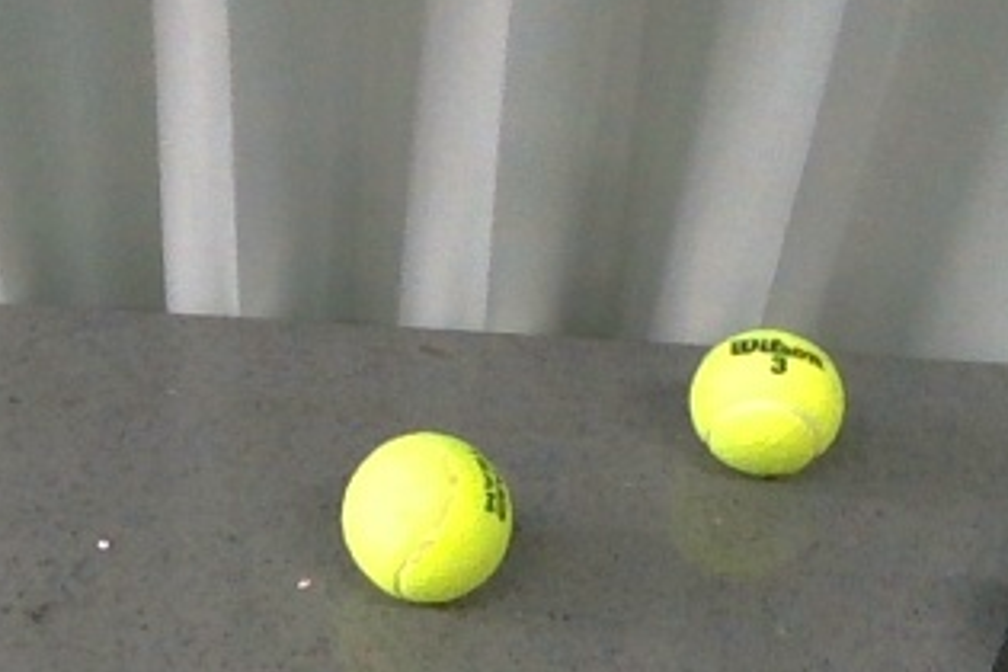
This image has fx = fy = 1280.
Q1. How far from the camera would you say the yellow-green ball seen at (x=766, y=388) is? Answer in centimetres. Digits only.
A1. 57.4

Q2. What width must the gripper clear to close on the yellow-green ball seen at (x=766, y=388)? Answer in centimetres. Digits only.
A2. 6.8

